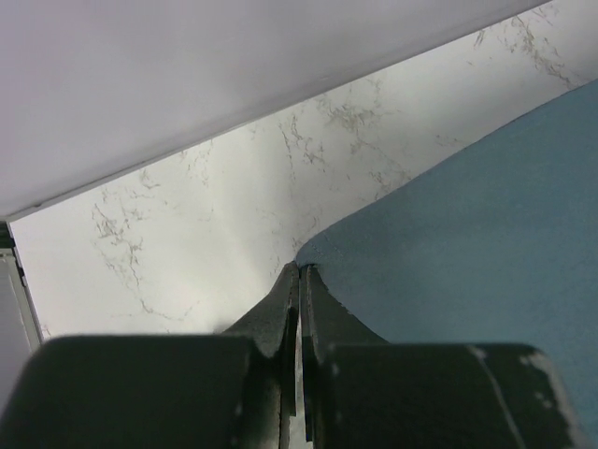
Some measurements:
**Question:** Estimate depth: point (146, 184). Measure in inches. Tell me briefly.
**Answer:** Around 12.7 inches.

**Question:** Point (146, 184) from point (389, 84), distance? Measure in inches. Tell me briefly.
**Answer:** About 9.0 inches.

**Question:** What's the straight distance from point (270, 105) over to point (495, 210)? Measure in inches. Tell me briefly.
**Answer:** About 7.8 inches, straight-line.

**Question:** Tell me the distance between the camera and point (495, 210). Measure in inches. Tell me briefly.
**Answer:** 10.6 inches or so.

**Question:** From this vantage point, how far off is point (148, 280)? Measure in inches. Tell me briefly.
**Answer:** Roughly 12.4 inches.

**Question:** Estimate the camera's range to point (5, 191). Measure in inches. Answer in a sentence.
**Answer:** It's 11.5 inches away.

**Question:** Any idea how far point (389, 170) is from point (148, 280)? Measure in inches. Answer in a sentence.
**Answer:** The distance is about 8.9 inches.

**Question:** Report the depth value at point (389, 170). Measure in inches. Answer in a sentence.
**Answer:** The depth is 12.0 inches.

